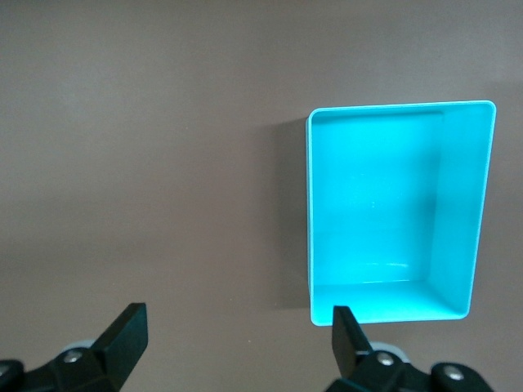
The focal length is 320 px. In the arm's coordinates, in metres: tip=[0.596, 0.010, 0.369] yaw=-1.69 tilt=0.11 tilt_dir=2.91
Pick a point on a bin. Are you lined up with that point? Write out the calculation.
Bin: at (458, 212)
Where the gripper would land: (257, 183)
Error right in the picture ~ 0.307 m
Error up in the picture ~ -0.039 m
Picture right, in the arm's axes = (cos(yaw), sin(yaw)) = (cos(-1.69), sin(-1.69)) = (-0.119, -0.993)
Picture up, in the arm's axes = (-sin(yaw), cos(yaw)) = (0.993, -0.119)
Move = error right * picture right + error up * picture up = 0.307 * (-0.119, -0.993) + (-0.039) * (0.993, -0.119) = (-0.075, -0.300) m
New position = tip + move = (0.596, 0.010) + (-0.075, -0.300) = (0.521, -0.290) m
Distance to move = sqrt((-0.075)**2 + (-0.300)**2) = 0.309 m
Lined up (within 0.02 m)? 0.309 >= 0.02, so no
